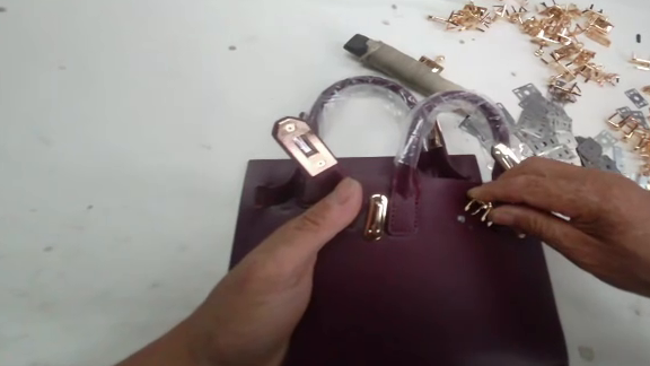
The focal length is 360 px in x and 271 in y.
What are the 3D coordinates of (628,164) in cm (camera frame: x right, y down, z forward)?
(30.2, -1.2, 30.6)

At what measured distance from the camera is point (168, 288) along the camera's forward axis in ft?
0.939

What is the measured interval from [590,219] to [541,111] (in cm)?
18.6

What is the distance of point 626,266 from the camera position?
18.1 cm

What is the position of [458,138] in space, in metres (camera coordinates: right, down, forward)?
(0.116, -0.047, 0.304)

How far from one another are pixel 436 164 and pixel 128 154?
0.223 m

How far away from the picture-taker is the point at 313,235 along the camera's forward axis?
0.199m

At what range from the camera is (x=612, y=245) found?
18.0 centimetres

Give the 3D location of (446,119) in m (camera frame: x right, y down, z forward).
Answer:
(0.106, -0.070, 0.305)

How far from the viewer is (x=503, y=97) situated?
313mm

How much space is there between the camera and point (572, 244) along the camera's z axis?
0.199m

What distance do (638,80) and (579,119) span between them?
130mm

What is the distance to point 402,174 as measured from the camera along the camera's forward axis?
23.5 cm

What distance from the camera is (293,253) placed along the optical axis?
0.199 m

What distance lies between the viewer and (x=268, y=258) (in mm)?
201
